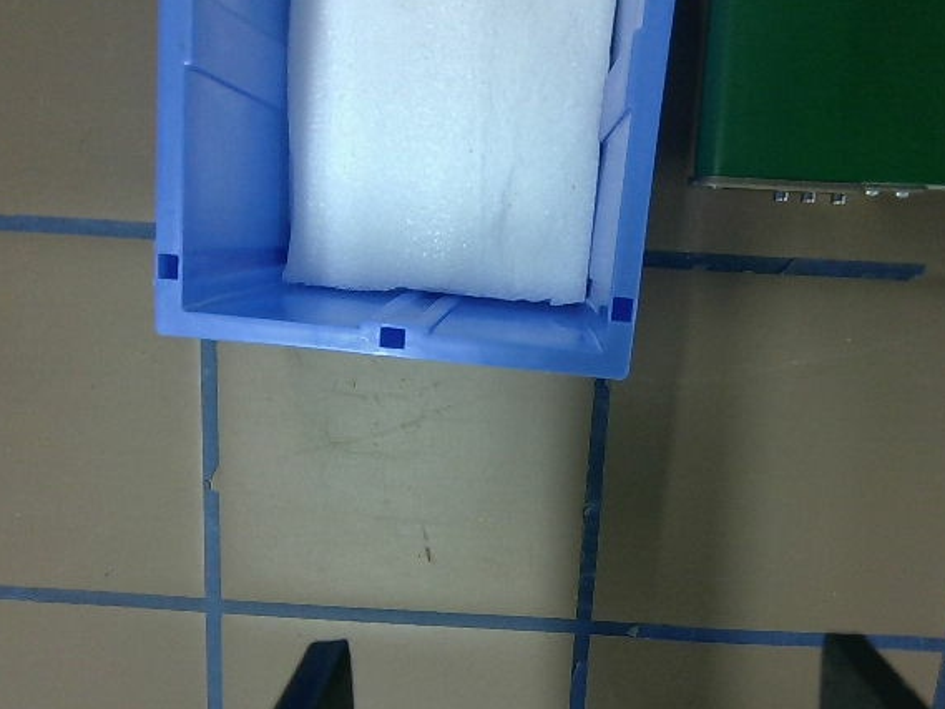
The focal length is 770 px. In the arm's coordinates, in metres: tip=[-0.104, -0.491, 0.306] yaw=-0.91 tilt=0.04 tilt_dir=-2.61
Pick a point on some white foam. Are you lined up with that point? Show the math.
White foam: pixel (444, 97)
Spot straight below the gripper: (547, 400)
Offset right in the picture ≈ -0.052 m
Offset up in the picture ≈ 0.168 m
Picture right, in the arm's axes = (cos(yaw), sin(yaw)) = (cos(-0.91), sin(-0.91)) = (0.614, -0.790)
Picture up, in the arm's axes = (-sin(yaw), cos(yaw)) = (0.790, 0.614)
Move = offset right × picture right + offset up × picture up = -0.052 × (0.614, -0.790) + 0.168 × (0.790, 0.614) = (0.101, 0.144) m
Goal = tip + move = (-0.104, -0.491) + (0.101, 0.144) = (-0.003, -0.347) m
Distance to move = √(0.101² + 0.144²) = 0.176 m
Lined up (within 0.02 m)? 0.176 ≥ 0.02, so no
